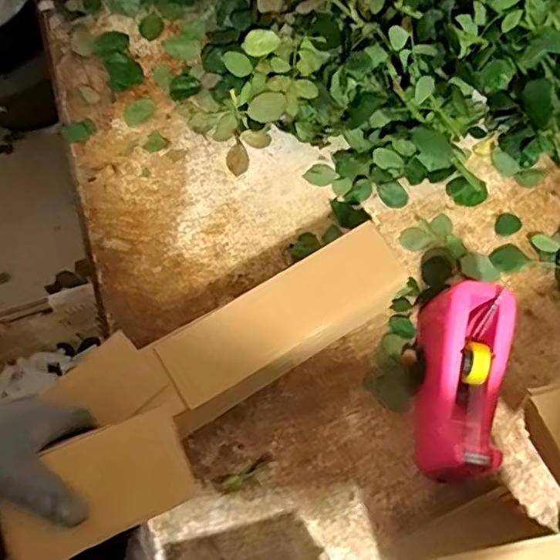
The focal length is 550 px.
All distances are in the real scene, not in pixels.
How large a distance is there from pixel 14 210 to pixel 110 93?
94.7cm

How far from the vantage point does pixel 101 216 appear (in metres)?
0.696

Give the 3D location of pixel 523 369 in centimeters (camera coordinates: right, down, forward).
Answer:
(28.8, 10.5, 65.5)

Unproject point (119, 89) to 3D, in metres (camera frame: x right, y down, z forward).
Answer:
(-0.220, -0.260, 0.758)

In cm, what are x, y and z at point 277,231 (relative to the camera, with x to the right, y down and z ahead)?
(-0.3, -6.1, 70.2)

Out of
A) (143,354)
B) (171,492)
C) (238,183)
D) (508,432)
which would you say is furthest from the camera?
(238,183)

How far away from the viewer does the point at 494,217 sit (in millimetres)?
712

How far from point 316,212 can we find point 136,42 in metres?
0.353

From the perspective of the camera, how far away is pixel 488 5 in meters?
0.699

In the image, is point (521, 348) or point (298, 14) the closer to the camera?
point (521, 348)

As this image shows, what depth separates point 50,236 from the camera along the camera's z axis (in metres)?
1.581

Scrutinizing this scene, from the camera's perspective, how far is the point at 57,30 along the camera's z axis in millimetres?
766

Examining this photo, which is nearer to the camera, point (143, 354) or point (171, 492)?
point (171, 492)

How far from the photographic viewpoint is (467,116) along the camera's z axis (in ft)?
2.403

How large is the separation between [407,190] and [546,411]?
1.077 ft

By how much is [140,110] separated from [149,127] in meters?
0.028

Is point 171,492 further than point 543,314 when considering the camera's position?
No

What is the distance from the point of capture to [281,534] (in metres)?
0.596

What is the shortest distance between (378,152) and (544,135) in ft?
0.729

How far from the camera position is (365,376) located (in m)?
0.651

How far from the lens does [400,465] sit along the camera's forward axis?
62.1 cm

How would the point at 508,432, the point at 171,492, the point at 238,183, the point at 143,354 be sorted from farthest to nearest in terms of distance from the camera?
1. the point at 238,183
2. the point at 508,432
3. the point at 143,354
4. the point at 171,492

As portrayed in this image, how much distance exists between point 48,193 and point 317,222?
1115 millimetres
